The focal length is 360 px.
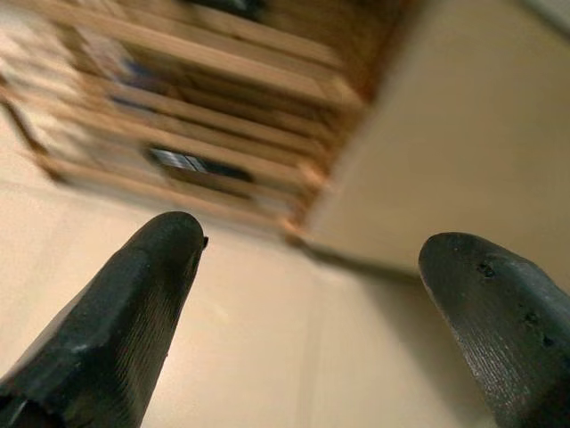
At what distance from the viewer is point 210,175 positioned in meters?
0.858

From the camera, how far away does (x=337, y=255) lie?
858mm

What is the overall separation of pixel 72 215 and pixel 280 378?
1.868ft

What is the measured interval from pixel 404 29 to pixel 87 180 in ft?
2.516

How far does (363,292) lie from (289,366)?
239mm

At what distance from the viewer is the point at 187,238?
0.090m

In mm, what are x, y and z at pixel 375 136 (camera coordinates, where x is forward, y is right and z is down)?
(472, 121, -94)

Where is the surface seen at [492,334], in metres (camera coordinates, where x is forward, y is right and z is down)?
(0.072, 0.042, 0.026)

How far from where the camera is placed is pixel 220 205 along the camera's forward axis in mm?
828

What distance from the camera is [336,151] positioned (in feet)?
1.764

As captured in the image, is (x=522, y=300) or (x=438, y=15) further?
(x=438, y=15)

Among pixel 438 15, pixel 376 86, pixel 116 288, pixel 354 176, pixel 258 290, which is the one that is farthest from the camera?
pixel 258 290

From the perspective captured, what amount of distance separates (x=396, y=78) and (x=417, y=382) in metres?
0.682

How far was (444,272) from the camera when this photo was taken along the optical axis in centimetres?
8.9

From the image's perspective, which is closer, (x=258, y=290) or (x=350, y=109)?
(x=350, y=109)

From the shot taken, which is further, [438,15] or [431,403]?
[431,403]

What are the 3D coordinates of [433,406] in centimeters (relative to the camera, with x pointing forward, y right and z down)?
(78.1, 32.9, 43.6)

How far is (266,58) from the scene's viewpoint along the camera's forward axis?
44.8 cm

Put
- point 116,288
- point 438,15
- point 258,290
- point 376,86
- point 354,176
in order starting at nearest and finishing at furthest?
point 116,288 < point 438,15 < point 376,86 < point 354,176 < point 258,290

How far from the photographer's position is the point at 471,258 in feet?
0.257

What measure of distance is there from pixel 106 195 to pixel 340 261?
0.572 m

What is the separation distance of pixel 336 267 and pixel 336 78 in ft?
1.639

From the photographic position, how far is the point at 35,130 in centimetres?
78.1
